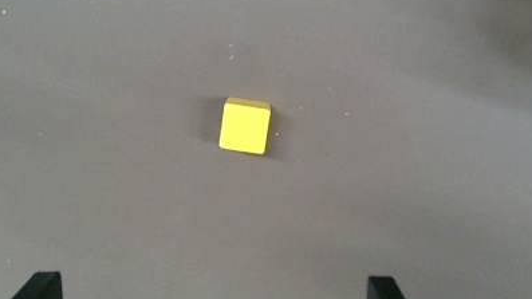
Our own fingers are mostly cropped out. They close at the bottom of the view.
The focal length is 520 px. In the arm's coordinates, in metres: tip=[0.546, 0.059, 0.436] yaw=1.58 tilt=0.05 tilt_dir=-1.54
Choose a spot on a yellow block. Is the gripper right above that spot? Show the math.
Yellow block: at (243, 125)
Going straight down, the gripper lands at: (260, 112)
Error right in the picture ≈ -0.019 m
Error up in the picture ≈ -0.013 m
Picture right, in the arm's axes = (cos(yaw), sin(yaw)) = (cos(1.58), sin(1.58)) = (-0.009, 1.000)
Picture up, in the arm's axes = (-sin(yaw), cos(yaw)) = (-1.000, -0.009)
Move = error right × picture right + error up × picture up = -0.019 × (-0.009, 1.000) + (-0.013) × (-1.000, -0.009) = (0.013, -0.019) m
Target = tip + move = (0.546, 0.059) + (0.013, -0.019) = (0.559, 0.040) m
Distance to move = √(0.013² + (-0.019)²) = 0.023 m
Lined up (within 0.02 m)? 0.023 ≥ 0.02, so no
